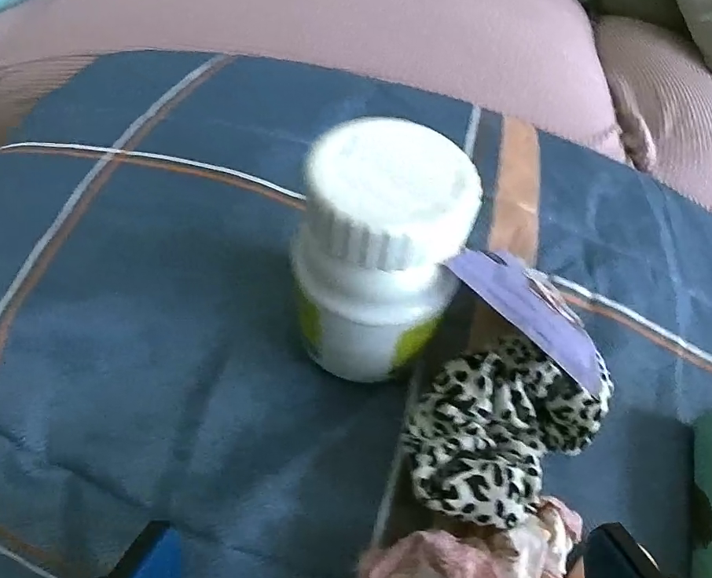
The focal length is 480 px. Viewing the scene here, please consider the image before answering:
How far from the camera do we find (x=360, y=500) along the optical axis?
0.169m

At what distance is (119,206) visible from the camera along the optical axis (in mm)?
231

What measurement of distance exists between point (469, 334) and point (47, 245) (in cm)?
21.5

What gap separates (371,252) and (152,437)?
0.117 metres

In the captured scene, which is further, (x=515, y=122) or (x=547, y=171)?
(x=515, y=122)

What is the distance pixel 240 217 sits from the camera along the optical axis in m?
0.235

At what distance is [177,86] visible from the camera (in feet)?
1.006

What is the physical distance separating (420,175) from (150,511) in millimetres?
152

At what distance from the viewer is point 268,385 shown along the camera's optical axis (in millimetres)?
192

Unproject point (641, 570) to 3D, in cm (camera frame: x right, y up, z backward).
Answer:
(5.6, -5.2, -7.0)

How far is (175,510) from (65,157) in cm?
22.3

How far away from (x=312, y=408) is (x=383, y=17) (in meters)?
0.384

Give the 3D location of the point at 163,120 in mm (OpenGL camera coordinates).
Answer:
(-120, 112, -278)

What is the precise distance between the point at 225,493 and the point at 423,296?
0.103 m

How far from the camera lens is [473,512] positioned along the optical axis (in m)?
0.142

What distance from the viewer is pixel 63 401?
17.6cm

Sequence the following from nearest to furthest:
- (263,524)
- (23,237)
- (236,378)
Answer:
(263,524) < (236,378) < (23,237)

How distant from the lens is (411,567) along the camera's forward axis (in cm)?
13.9

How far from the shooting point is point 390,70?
1.181ft

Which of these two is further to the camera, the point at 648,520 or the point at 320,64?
the point at 320,64

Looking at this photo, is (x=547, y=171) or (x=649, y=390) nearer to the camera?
(x=649, y=390)

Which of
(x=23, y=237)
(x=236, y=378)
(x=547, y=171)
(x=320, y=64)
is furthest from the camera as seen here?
(x=320, y=64)

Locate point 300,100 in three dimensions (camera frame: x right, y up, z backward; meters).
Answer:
(-0.037, 0.127, -0.304)
